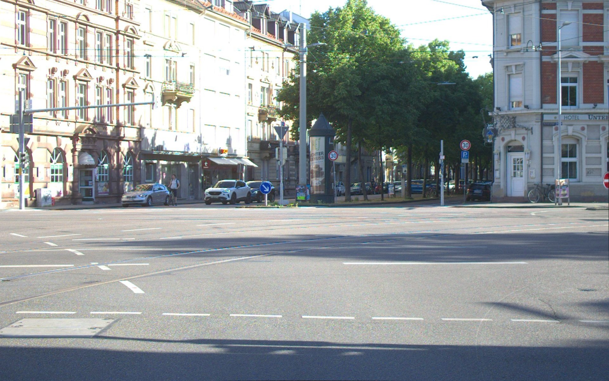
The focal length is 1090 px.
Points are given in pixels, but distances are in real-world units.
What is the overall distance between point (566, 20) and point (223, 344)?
51396 millimetres

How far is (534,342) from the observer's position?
380 inches

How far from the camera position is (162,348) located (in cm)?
894

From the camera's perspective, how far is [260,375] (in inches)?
312

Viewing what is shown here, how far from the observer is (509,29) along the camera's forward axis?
195 ft

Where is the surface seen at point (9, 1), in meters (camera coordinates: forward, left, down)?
(59.06, 15.93, -9.98)

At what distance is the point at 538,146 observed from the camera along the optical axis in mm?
57883

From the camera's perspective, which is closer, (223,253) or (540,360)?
(540,360)

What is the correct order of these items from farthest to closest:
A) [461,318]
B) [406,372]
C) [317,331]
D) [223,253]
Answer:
[223,253]
[461,318]
[317,331]
[406,372]

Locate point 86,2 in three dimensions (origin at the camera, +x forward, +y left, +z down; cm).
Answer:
(6786, 1350, -1144)

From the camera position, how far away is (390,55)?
225 feet

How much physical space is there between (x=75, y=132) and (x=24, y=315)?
5694cm

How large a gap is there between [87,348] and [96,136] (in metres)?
61.1

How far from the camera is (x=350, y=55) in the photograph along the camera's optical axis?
66116mm

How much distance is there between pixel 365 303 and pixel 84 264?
5860mm

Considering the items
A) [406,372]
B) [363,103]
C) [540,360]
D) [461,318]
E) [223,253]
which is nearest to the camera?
[406,372]

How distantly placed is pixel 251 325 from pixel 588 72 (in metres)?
50.4

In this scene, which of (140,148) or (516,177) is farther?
(140,148)

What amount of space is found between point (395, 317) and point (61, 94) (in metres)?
57.0

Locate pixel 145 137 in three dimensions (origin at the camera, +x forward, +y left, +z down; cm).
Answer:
(7533, 1089, -340)

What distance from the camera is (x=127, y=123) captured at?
73.5m

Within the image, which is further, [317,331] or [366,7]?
[366,7]

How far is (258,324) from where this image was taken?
10279mm
